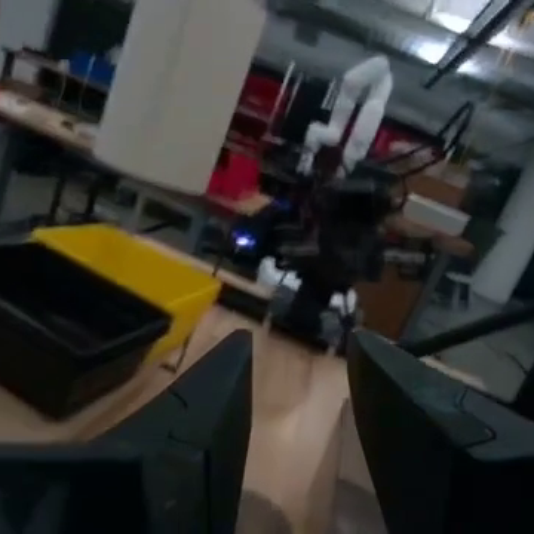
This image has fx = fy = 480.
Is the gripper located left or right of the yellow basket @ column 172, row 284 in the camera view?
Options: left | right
right
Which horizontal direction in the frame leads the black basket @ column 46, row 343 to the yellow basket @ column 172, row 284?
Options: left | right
right
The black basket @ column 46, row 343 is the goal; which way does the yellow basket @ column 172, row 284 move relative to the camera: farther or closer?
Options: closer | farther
closer
